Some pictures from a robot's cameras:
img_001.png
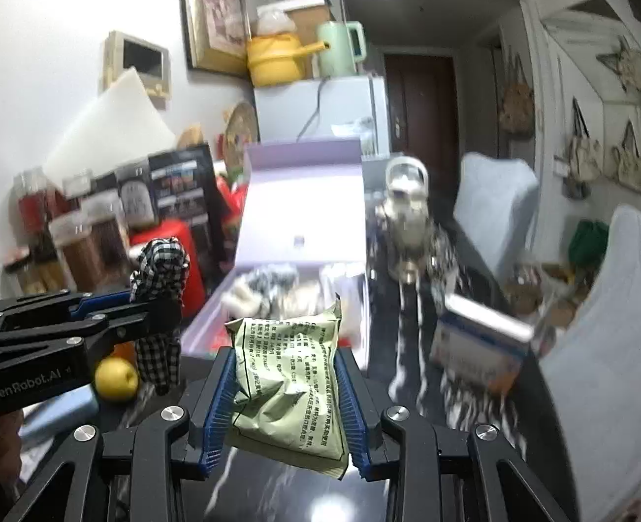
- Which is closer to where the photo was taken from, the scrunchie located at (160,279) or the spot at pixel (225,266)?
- The scrunchie located at (160,279).
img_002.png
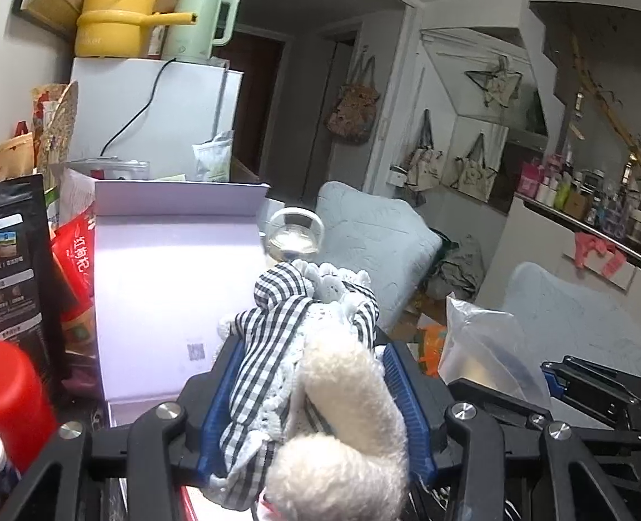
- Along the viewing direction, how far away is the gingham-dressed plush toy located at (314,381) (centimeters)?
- About 7.1 centimetres.
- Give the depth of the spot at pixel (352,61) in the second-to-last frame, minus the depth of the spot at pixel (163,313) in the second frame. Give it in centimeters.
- 63.4 centimetres.
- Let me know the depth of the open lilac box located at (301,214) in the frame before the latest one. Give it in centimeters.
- About 53.3 centimetres.
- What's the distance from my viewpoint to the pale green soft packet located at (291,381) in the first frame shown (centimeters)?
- About 10.9 centimetres.
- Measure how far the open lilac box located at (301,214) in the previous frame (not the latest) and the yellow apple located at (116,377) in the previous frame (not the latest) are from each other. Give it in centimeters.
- About 39.3 centimetres.
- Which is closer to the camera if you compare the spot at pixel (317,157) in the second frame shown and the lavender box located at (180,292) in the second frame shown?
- The lavender box located at (180,292) in the second frame shown.
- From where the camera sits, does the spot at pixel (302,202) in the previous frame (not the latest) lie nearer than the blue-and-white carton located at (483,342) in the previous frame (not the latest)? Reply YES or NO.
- NO.
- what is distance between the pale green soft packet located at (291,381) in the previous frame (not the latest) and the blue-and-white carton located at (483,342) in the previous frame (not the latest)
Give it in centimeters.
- About 27.3 centimetres.
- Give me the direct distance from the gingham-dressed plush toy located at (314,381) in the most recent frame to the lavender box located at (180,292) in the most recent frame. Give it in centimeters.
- About 34.4 centimetres.
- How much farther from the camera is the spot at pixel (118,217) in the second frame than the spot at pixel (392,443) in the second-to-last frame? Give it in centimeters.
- 30.0 centimetres.
